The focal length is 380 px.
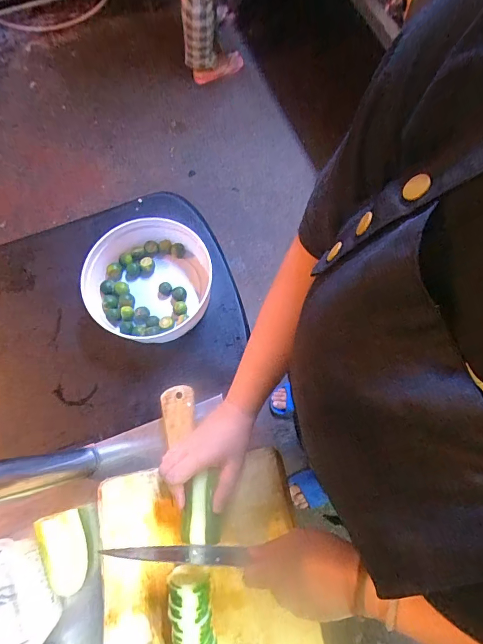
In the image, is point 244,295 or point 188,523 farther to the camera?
point 244,295

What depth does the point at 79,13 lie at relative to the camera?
1.847 metres

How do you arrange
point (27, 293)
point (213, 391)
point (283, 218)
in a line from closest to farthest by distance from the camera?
point (213, 391) < point (27, 293) < point (283, 218)

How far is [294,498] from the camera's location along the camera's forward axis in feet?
3.980

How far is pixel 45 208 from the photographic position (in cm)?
157.2

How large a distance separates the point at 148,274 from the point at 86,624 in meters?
0.526

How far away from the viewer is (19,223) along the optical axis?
5.122 ft

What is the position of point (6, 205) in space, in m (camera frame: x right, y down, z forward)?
(-0.936, -0.465, 1.504)

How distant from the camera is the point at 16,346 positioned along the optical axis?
2.175ft

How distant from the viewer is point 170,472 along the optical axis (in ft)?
1.420

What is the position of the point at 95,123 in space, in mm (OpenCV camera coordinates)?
(-676, -919, 1750)

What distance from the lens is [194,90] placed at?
6.591 ft

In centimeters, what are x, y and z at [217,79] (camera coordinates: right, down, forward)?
(-12.7, -129.1, 201.4)

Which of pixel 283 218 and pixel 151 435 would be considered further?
pixel 283 218

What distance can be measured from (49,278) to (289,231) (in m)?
1.138

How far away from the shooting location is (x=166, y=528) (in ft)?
1.549

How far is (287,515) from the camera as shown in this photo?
0.473 m

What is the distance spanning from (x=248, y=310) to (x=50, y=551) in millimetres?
1037

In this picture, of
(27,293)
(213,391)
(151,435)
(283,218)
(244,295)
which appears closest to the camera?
(151,435)

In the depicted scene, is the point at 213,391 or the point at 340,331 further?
the point at 213,391

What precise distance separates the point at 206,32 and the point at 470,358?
2.096m

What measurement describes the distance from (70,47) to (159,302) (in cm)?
211.0

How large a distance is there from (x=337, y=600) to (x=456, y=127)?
1.219ft
